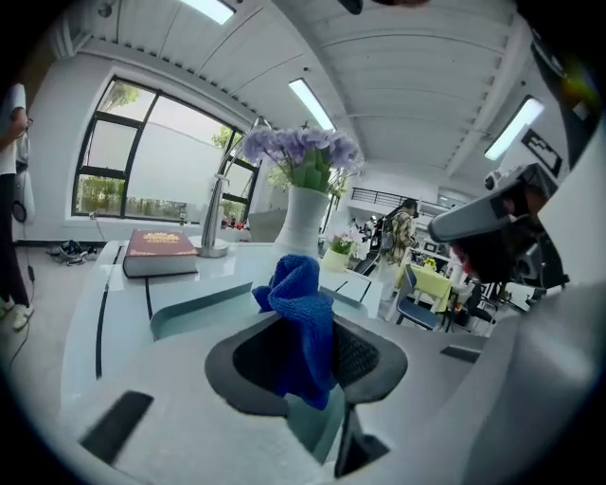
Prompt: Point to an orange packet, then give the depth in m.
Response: not visible

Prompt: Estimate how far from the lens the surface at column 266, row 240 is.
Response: around 2.72 metres

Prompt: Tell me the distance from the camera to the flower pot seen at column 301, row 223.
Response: around 0.18 metres

